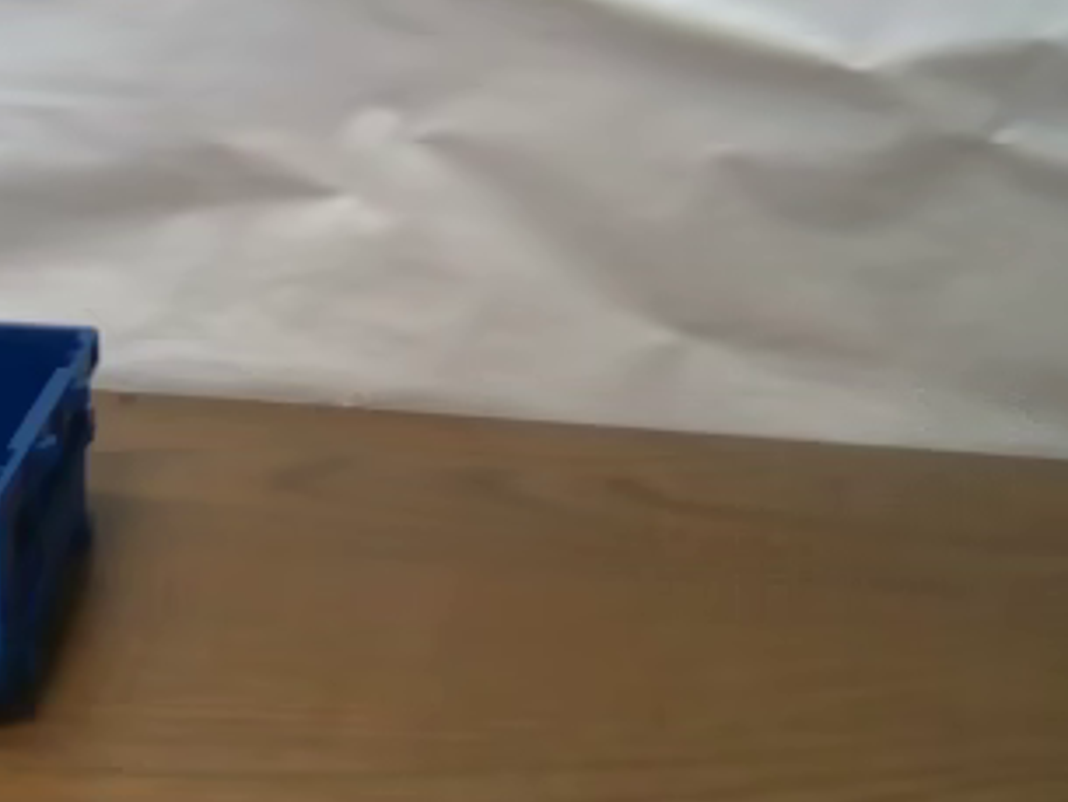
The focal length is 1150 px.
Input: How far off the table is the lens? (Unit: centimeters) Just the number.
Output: 24.5
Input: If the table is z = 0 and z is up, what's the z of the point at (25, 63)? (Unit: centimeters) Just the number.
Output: 15.4
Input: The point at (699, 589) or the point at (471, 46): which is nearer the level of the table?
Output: point at (699, 589)
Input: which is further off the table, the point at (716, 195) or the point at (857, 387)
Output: point at (716, 195)
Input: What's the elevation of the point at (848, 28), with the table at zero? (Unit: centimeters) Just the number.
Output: 20.3
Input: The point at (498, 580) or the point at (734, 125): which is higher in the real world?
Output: point at (734, 125)
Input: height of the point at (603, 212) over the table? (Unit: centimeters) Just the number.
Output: 11.0
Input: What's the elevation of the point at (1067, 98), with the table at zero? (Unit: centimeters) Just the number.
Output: 18.3
